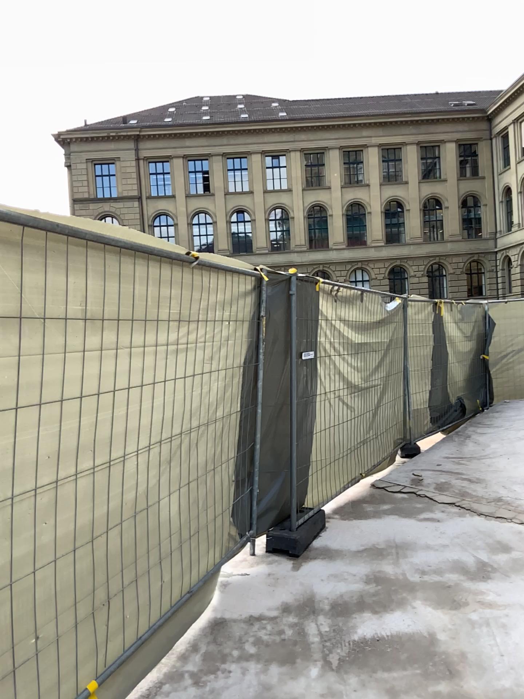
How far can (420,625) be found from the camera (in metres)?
3.02

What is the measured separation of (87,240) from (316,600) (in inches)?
93.8

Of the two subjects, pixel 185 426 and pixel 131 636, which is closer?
pixel 131 636

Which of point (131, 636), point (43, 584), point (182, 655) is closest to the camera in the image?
point (43, 584)

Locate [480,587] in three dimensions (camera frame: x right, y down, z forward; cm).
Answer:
(129, 143, 346)

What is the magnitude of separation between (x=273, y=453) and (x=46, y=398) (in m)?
2.39

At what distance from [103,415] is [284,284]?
203 centimetres

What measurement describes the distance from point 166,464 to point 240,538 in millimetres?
1321

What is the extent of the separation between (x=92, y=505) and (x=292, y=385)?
218 centimetres

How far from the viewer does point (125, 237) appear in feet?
7.82

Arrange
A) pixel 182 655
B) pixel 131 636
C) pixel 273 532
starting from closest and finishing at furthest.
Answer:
1. pixel 131 636
2. pixel 182 655
3. pixel 273 532

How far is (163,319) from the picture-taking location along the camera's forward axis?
2770 mm

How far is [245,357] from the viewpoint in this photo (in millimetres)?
3883

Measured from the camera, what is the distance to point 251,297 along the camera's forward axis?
383 centimetres

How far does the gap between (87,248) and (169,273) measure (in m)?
0.63

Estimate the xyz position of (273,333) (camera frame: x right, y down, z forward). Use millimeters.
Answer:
(69, -100, 4066)

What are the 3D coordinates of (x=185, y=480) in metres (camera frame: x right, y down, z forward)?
(-0.41, 0.71, 3.11)

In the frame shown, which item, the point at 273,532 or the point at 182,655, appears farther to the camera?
the point at 273,532

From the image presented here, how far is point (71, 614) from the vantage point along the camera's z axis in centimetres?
221

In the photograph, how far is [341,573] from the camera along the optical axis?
3705 mm

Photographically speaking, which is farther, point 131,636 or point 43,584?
point 131,636

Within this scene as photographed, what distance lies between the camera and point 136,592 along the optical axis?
8.69 feet

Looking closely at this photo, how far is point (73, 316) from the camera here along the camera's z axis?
2135mm
